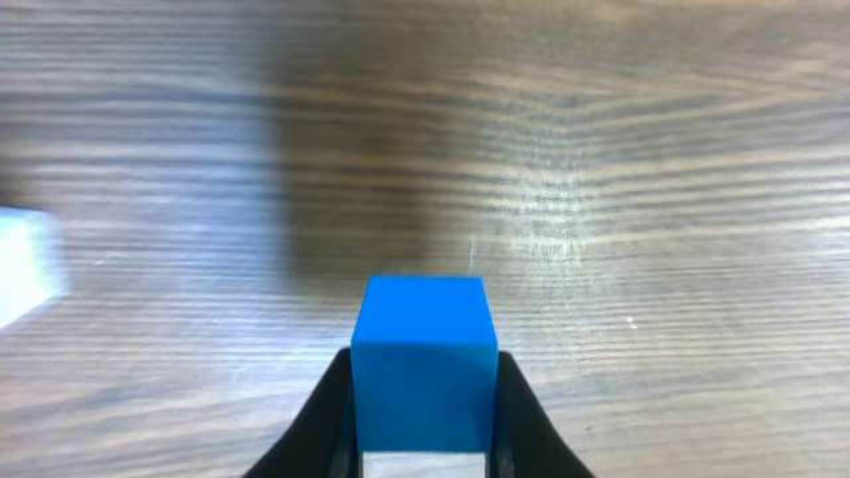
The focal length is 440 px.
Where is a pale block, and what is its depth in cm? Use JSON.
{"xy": [27, 266], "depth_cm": 11.6}
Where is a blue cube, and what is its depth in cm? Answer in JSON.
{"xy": [425, 357], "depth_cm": 7.6}
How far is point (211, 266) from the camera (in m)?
0.125
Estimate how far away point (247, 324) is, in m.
0.133
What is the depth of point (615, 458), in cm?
16.4
